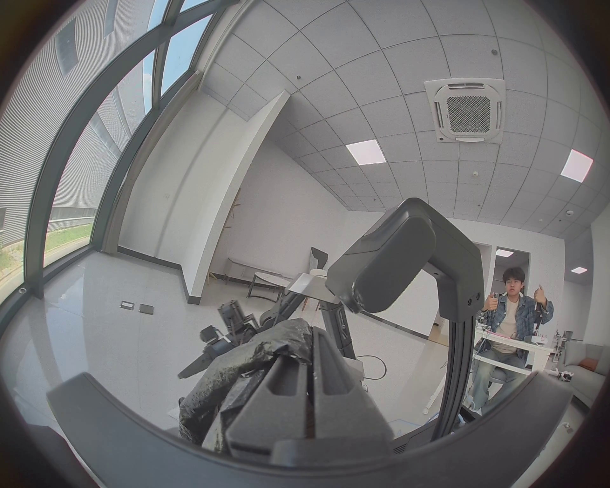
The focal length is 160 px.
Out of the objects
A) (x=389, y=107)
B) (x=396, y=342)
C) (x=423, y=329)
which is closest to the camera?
(x=389, y=107)

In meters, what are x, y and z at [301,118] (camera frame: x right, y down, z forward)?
(-0.053, -2.018, 2.220)

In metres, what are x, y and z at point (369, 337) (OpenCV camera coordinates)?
(1.089, 1.564, 2.442)

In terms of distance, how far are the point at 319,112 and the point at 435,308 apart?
179.87 inches

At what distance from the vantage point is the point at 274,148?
3.130m

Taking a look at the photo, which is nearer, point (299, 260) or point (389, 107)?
point (389, 107)

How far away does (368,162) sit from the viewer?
2.752 m

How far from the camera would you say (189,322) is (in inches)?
45.08

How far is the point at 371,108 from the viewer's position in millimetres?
1650

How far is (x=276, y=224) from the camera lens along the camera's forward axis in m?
3.470

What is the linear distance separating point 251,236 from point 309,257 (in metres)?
1.756

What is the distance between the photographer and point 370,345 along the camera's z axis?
213.5cm

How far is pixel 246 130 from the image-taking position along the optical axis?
2.191 meters

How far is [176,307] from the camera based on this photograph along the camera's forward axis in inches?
49.74

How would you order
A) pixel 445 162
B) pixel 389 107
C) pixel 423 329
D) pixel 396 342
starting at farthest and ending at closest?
pixel 423 329 > pixel 396 342 > pixel 445 162 > pixel 389 107

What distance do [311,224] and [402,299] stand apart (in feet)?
9.832

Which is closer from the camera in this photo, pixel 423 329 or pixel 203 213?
pixel 203 213

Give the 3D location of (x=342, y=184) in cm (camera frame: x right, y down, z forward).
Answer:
(95.2, -149.5, 386.6)

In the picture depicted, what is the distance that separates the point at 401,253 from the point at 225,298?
7.685ft

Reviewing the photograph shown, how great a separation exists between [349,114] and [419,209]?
2.546 m

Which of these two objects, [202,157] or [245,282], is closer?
[202,157]

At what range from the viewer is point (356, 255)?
0.147m

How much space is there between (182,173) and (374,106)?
113.77 inches
